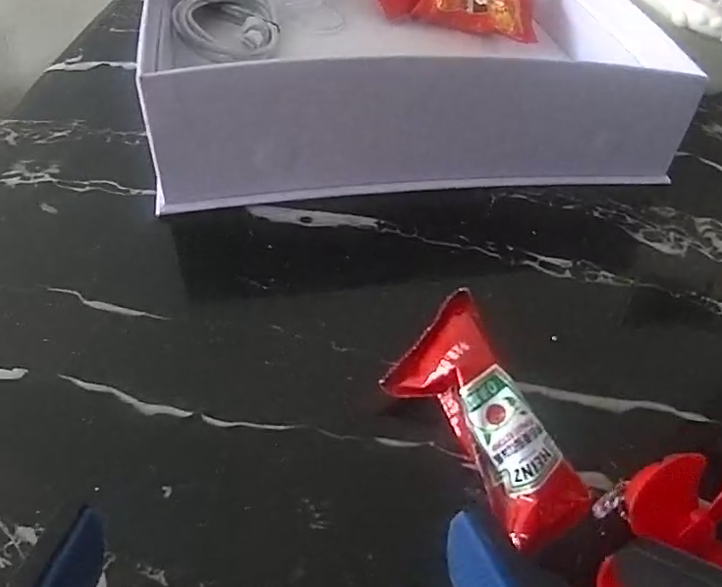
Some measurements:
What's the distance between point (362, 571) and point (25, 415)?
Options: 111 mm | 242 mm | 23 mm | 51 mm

111 mm

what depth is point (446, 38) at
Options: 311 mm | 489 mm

311 mm

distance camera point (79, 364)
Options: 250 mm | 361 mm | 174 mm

174 mm

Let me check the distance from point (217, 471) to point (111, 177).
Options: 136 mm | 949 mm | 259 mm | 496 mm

136 mm

